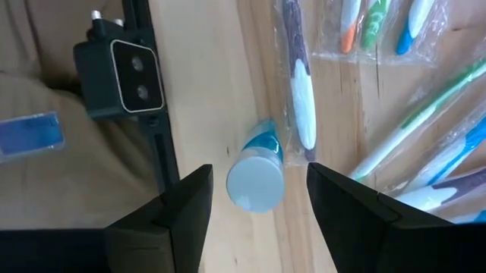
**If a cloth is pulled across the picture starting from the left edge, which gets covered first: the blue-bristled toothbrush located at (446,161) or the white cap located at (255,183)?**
the white cap

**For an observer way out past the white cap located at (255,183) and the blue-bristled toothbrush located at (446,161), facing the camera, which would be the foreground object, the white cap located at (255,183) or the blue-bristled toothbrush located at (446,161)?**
the blue-bristled toothbrush

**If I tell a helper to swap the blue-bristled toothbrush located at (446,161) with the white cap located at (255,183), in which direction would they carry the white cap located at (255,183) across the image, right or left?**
right

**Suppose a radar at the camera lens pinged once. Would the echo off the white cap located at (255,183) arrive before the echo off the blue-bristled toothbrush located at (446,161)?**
yes

